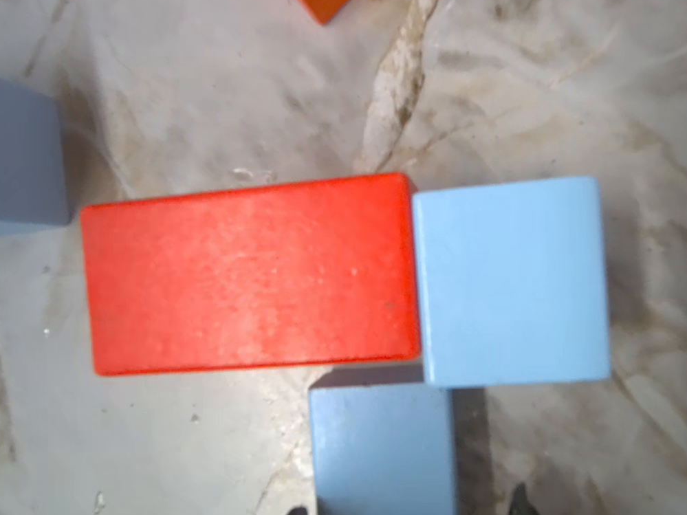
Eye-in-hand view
- Suppose the blue cube at pixel 511,246 and a cup placed at the exact middle of the image trade positions. Which way does the cup travel, right or left?
- right
- If this picture were projected onto a translucent screen, which side would the blue cube at pixel 511,246 be on for someone watching from behind it: left or right?
- left
